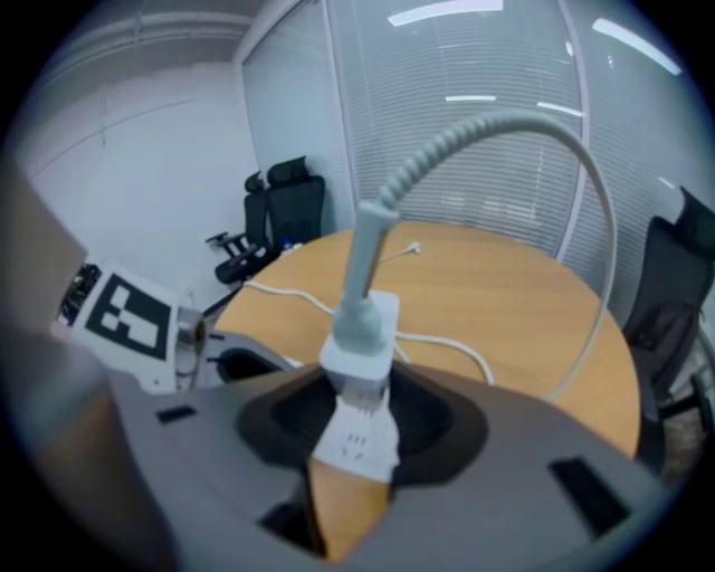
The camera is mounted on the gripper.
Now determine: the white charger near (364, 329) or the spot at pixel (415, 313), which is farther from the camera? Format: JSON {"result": "spot at pixel (415, 313)"}
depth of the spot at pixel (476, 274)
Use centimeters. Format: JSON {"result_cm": 36.5}
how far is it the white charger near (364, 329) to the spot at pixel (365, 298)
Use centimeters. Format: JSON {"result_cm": 1.6}
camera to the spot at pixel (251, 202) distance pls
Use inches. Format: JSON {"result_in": 51.8}
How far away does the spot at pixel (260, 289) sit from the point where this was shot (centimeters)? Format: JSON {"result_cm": 40.6}
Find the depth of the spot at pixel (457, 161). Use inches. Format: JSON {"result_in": 21.5}
